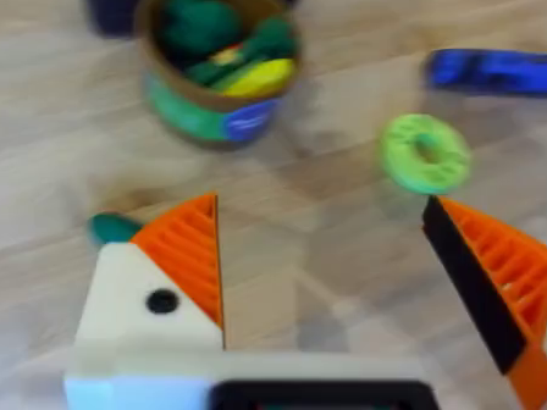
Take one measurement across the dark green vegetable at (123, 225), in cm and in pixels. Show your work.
True span: about 4.0 cm
Edges: (91, 230), (142, 223)
Apparent span = sqrt((142 - 91)^2 + (230 - 223)^2) = 51 px
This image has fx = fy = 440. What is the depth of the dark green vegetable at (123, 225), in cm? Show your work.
Distance from the camera = focal length * true span / apparent span = 440 * 4.0 / 51 = 34.5 cm
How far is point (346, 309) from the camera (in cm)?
38.8
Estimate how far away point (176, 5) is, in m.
0.388
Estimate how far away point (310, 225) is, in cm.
41.5
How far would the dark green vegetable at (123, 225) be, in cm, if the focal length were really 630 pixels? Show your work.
Distance from the camera = focal length * true span / apparent span = 630 * 4.0 / 51 = 49.4 cm
